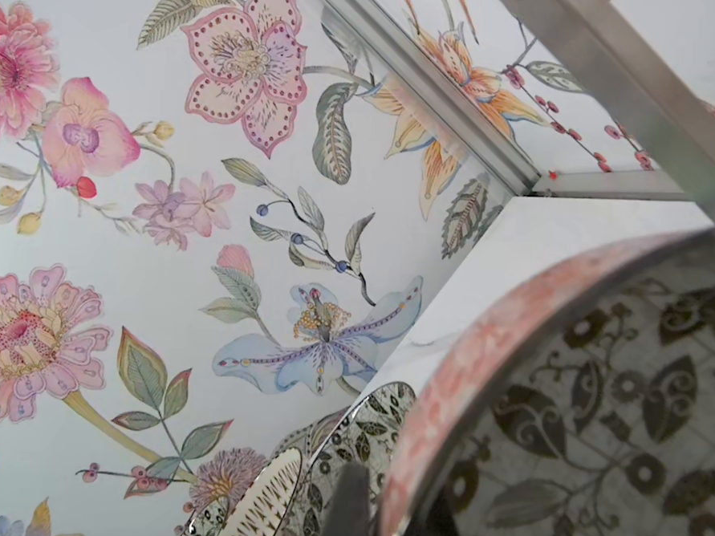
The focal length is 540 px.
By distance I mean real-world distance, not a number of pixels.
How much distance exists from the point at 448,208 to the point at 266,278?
0.22 metres

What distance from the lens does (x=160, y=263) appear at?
22.80 inches

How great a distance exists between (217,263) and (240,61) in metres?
0.20

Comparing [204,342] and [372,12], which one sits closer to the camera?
[372,12]

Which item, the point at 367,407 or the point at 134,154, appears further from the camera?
the point at 134,154

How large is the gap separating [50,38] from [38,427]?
364 mm

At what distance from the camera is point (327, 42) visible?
57.1 centimetres

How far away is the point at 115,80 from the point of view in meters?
0.55

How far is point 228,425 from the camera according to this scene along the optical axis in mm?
611

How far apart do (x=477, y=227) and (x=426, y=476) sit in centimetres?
56.8

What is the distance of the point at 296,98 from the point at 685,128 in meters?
0.49

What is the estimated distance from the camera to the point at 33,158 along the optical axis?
54.5 centimetres

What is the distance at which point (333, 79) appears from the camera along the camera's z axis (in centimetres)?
57.8

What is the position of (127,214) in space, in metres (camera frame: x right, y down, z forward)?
(-0.237, -0.056, 0.567)

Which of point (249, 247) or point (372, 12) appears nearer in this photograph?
point (372, 12)

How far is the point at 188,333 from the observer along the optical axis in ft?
1.95

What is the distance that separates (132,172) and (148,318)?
14.3cm

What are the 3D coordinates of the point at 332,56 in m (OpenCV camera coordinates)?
(-0.028, -0.221, 0.574)

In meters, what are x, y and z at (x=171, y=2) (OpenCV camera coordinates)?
(-0.194, -0.260, 0.543)

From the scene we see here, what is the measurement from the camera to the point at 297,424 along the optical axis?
62.4 cm

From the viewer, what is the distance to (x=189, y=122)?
56.3cm
